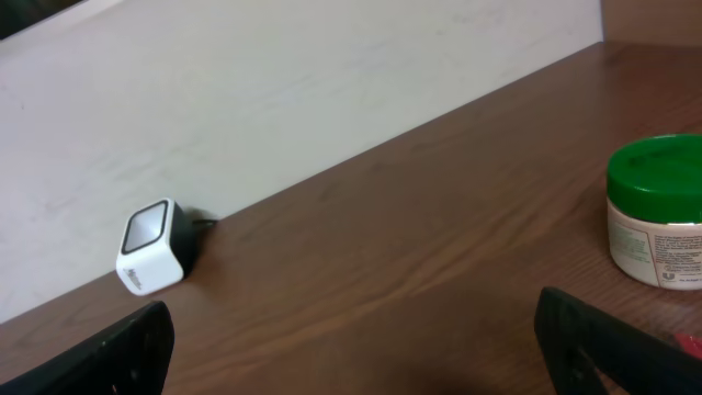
Input: whats the distance to the jar at pixel [654, 169] from the gripper fingers
Tell me briefly.
Output: I'd put it at 231 millimetres.
